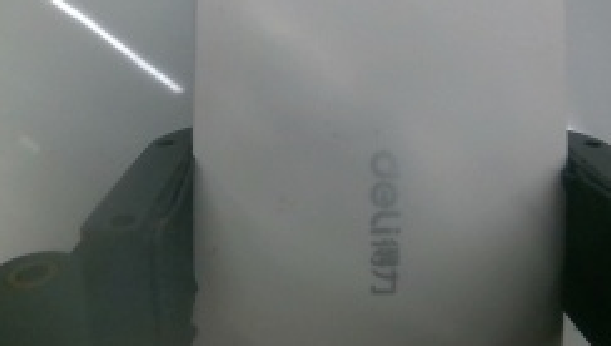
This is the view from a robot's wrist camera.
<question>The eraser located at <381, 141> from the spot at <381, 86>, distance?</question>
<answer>9 millimetres.</answer>
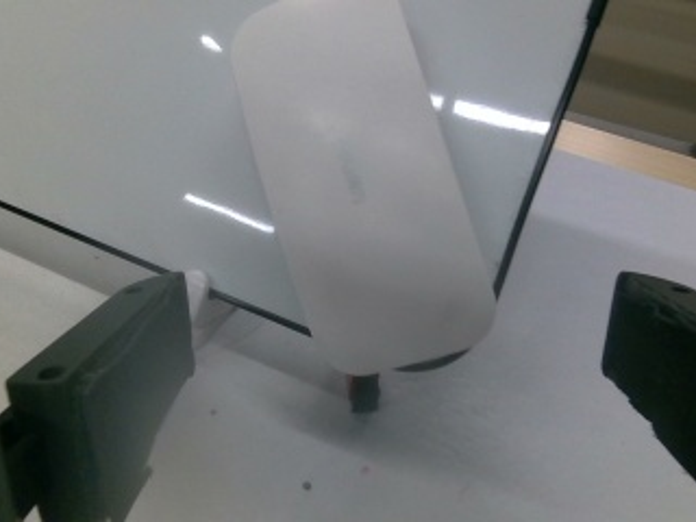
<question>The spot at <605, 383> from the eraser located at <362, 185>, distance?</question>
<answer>148 millimetres.</answer>
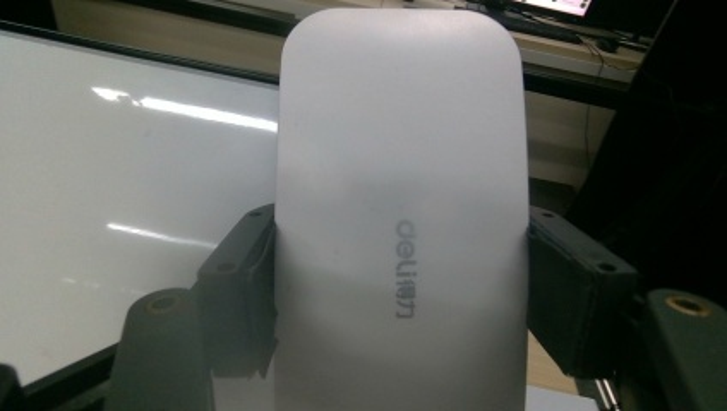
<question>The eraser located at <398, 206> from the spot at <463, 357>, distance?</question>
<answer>37 millimetres.</answer>
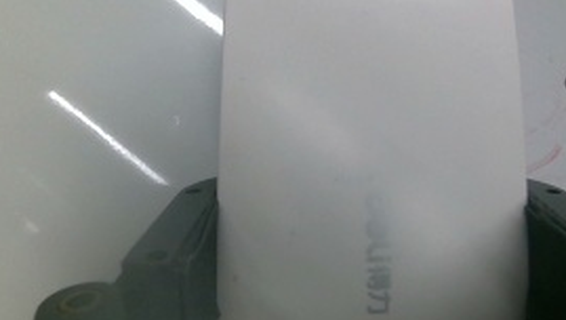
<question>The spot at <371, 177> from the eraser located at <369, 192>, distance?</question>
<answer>3 millimetres.</answer>
